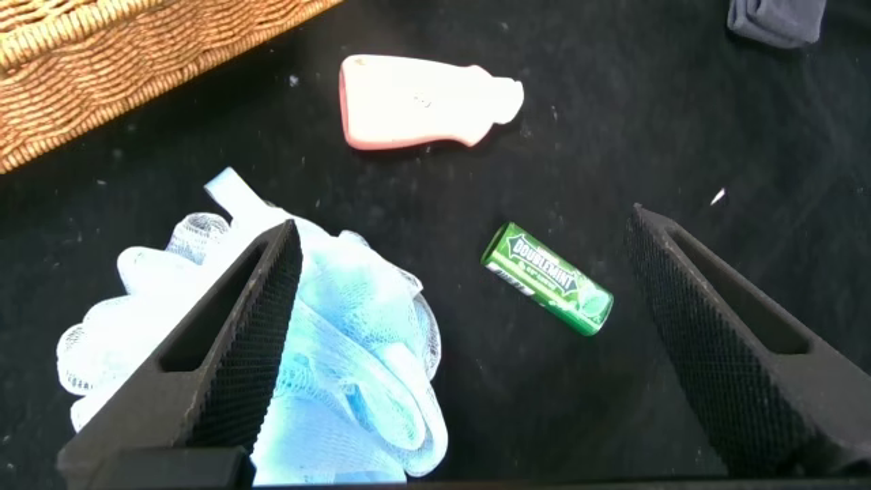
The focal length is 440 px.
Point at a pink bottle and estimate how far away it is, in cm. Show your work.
Position in the image: (408, 102)
Edge pixels: (431, 61), (431, 142)
Apparent size = 142 − 61 = 81 px
True size ≈ 4.7 cm
Distance from the camera = focal length × true size ÷ apparent size = 440 × 4.7 ÷ 81 = 25.5 cm
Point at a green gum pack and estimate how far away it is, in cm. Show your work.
Position in the image: (549, 279)
Edge pixels: (492, 239), (606, 319)
Apparent size = √((606 − 492)² + (319 − 239)²) = 139 px
True size ≈ 8.3 cm
Distance from the camera = focal length × true size ÷ apparent size = 440 × 8.3 ÷ 139 = 26.3 cm
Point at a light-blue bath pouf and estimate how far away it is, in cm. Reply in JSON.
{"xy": [340, 354], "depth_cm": 13.4}
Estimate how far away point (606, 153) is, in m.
0.313
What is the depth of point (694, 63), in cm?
36.2
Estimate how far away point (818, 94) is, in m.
0.397
